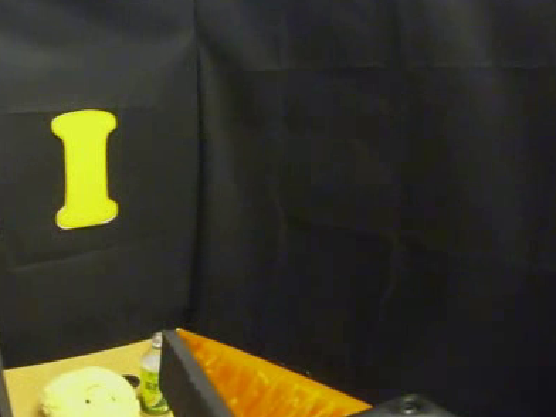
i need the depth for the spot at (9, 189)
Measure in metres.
0.875 metres, roughly.
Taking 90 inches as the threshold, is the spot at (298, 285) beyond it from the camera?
Nope
